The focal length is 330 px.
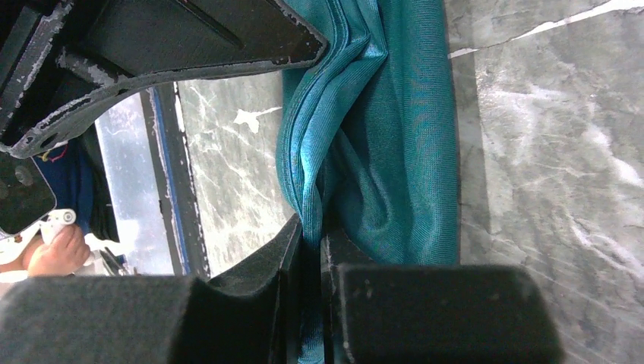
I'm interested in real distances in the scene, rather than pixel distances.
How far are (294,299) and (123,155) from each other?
0.55 m

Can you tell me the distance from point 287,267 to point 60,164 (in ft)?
3.53

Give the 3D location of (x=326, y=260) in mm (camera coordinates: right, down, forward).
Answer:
(0, 22, 91)

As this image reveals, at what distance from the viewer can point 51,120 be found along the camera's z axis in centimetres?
11.0

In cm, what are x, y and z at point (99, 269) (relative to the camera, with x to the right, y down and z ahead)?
(-62.0, 24.3, 88.7)

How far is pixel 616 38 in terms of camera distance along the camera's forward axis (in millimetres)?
81

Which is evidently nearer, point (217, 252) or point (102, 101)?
point (102, 101)

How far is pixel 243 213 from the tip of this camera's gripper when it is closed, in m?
0.12

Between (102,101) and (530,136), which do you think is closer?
(530,136)

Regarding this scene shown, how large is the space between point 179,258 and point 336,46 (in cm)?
34.3

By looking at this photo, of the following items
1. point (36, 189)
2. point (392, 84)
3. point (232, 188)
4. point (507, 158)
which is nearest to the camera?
point (507, 158)

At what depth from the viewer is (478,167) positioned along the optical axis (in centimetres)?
11.2

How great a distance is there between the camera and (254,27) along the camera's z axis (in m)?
0.13

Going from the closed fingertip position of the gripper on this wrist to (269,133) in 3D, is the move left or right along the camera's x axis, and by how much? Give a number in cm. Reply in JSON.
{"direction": "left", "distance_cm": 3.1}

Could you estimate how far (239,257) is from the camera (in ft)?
0.88

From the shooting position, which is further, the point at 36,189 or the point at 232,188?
the point at 232,188

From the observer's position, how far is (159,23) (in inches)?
4.75

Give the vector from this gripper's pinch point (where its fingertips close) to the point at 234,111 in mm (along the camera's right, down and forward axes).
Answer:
(-61, -68, 85)

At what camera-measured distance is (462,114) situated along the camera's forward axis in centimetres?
11.3

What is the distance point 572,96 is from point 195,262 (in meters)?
0.35

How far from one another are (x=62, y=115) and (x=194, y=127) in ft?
0.61

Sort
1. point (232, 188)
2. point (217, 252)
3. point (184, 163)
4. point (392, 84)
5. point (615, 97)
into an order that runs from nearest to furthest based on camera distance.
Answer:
1. point (615, 97)
2. point (392, 84)
3. point (232, 188)
4. point (217, 252)
5. point (184, 163)

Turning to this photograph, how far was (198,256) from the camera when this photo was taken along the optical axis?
0.34m

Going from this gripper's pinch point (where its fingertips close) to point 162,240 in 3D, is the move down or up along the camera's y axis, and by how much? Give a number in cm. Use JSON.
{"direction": "down", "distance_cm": 6.2}

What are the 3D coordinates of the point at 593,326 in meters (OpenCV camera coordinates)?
(0.077, 0.042, 0.095)

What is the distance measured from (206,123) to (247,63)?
0.15 meters

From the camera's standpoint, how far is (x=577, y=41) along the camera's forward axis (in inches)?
3.41
